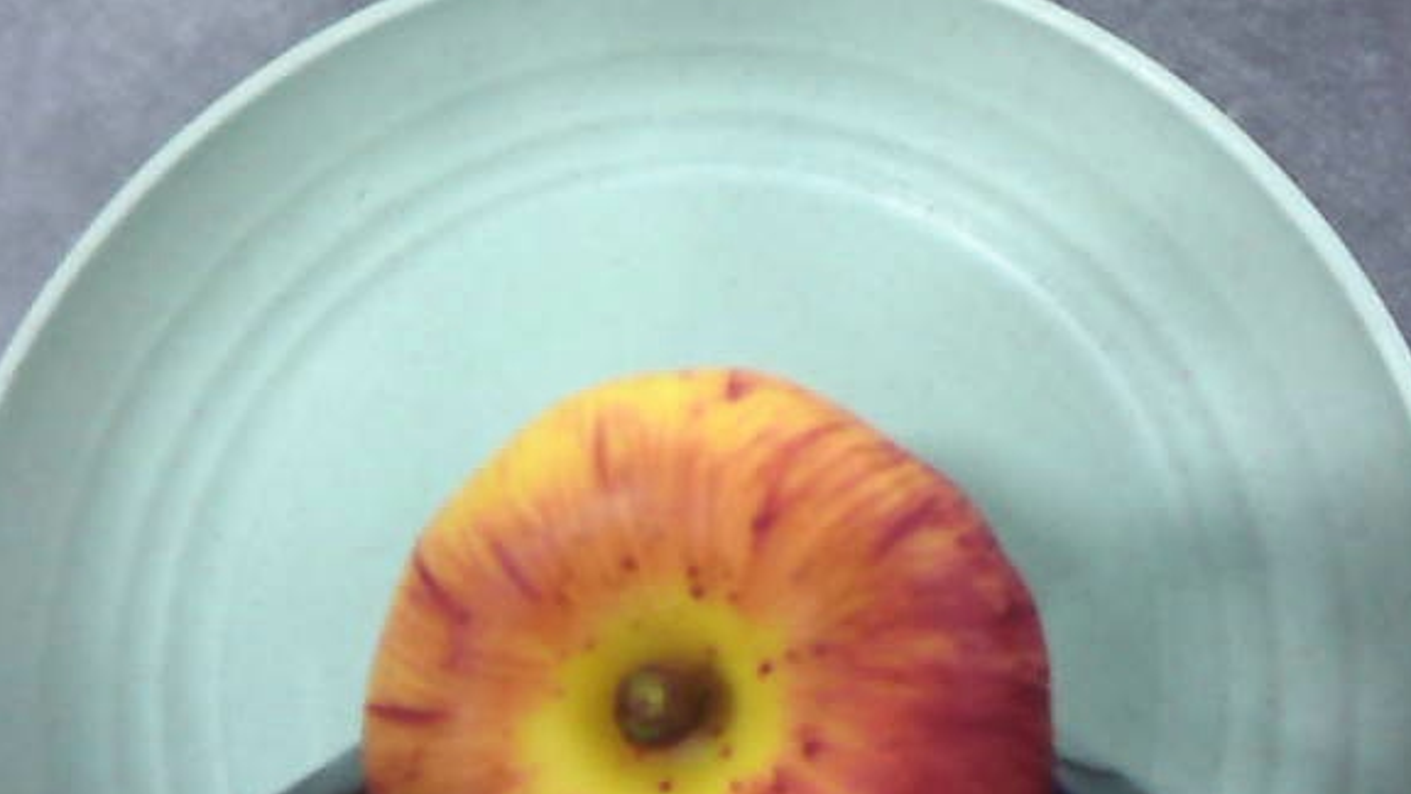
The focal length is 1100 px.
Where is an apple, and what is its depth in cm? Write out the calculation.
Position in the image: (711, 721)
Edges: (365, 736), (1046, 711)
Apparent span = √((1046 − 365)² + (736 − 711)²) = 681 px
Actual span ≈ 5.8 cm
Depth = focal length × actual span ÷ apparent span = 1100 × 5.8 ÷ 681 = 9.4 cm
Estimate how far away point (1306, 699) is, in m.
0.150
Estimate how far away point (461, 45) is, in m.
0.173
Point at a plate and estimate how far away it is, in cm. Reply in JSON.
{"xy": [863, 172], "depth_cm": 17.7}
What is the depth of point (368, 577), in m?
0.173
